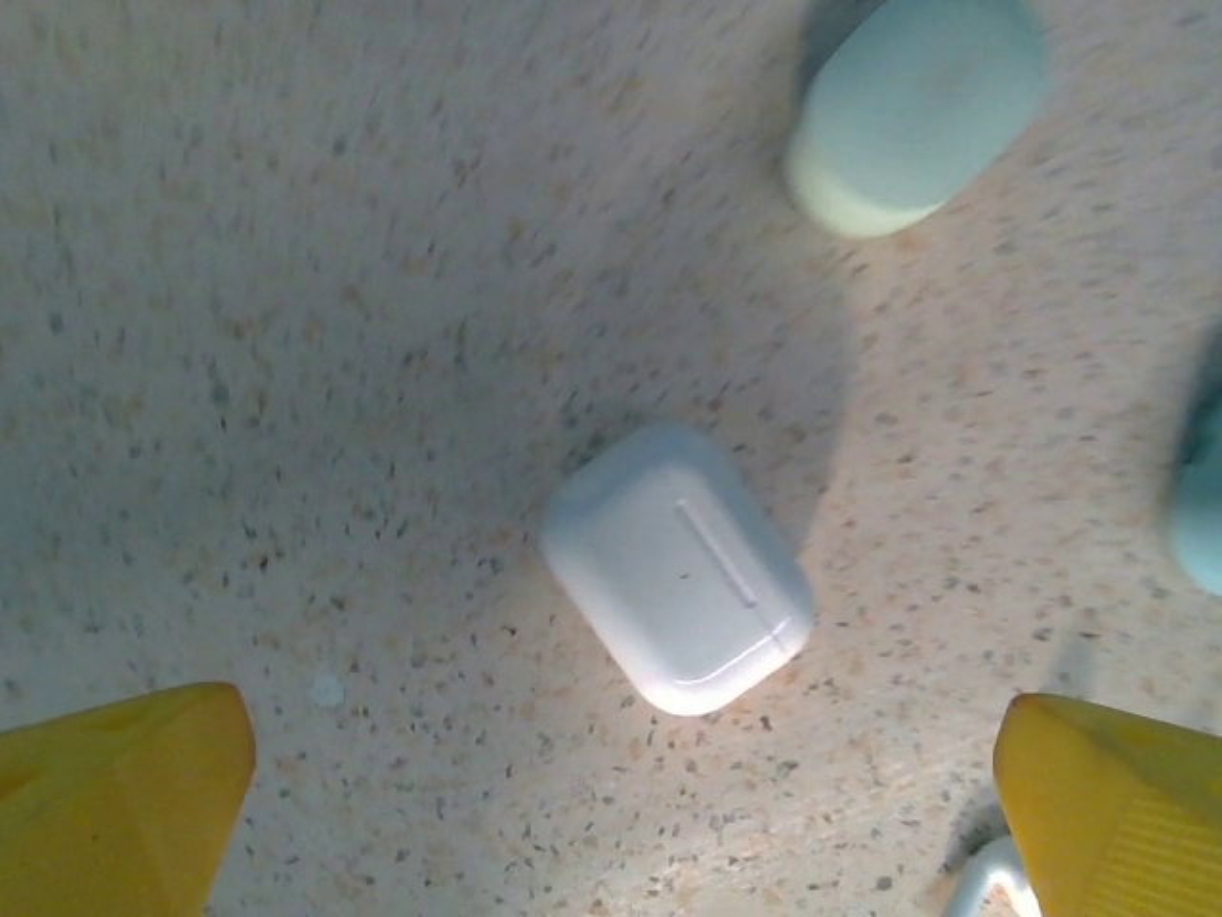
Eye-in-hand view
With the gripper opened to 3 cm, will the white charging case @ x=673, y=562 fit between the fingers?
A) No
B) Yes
A
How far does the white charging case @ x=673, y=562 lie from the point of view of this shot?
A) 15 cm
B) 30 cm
A
